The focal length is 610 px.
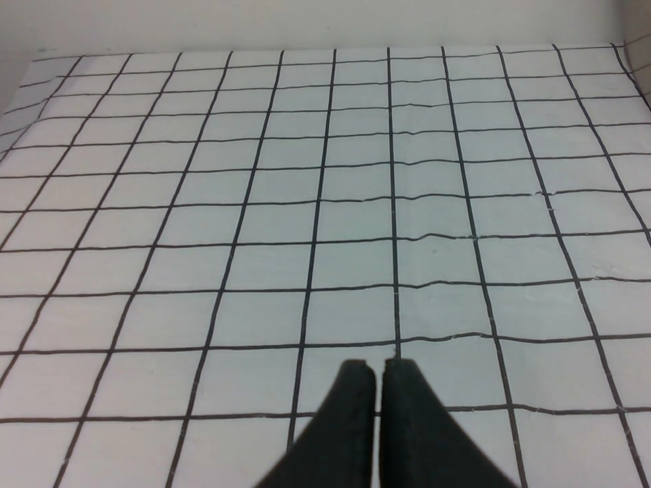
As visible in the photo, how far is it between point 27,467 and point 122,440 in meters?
0.040

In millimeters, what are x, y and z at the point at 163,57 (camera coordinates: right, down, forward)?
(-151, -174, 586)

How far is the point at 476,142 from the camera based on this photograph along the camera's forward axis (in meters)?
0.437

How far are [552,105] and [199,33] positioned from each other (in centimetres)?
32.6

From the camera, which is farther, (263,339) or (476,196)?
(476,196)

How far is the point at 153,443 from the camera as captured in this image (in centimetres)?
27.7

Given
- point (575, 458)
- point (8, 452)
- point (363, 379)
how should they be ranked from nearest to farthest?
point (363, 379) → point (575, 458) → point (8, 452)

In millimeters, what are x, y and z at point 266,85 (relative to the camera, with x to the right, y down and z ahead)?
(-50, -136, 531)

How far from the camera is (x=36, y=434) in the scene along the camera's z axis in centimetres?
28.6

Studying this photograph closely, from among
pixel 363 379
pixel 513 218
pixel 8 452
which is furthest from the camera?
pixel 513 218

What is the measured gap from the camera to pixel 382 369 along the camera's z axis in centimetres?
10.7

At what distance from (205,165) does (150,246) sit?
0.289 ft

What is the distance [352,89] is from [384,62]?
0.055 meters

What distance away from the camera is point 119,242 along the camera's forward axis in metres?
0.387

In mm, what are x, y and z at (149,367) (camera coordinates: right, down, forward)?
(-87, 61, 310)

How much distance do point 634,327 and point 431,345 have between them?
0.102 metres

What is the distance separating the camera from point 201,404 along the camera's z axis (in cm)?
29.0

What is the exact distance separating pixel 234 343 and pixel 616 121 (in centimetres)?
32.0

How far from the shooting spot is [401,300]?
1.074ft

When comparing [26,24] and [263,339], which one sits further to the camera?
[26,24]

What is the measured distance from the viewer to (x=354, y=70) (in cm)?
53.7

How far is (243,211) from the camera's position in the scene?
1.311ft
